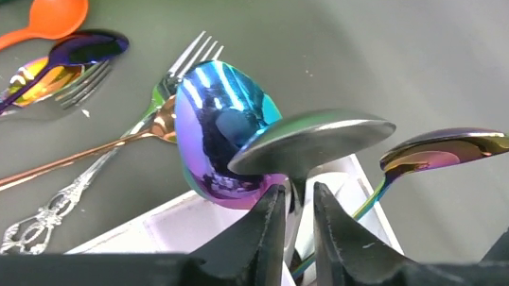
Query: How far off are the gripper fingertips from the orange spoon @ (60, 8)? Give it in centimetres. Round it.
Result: 23 centimetres
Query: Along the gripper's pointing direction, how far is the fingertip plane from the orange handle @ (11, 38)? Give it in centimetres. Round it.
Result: 14 centimetres
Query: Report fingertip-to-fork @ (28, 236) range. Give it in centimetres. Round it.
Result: 20 centimetres
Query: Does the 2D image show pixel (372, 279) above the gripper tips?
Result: No
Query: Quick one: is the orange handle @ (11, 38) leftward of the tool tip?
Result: Yes
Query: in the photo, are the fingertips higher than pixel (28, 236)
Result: Yes
